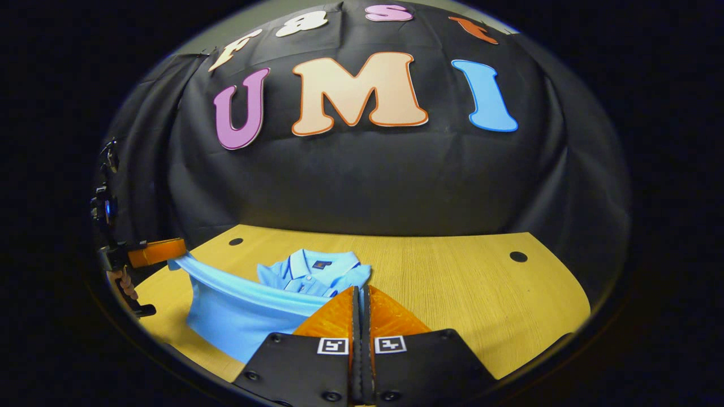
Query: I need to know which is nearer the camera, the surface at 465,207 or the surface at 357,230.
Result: surface at 465,207
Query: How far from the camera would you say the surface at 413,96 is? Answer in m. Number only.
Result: 0.376
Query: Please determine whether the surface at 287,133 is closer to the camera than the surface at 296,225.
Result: Yes
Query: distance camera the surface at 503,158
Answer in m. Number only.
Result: 0.378
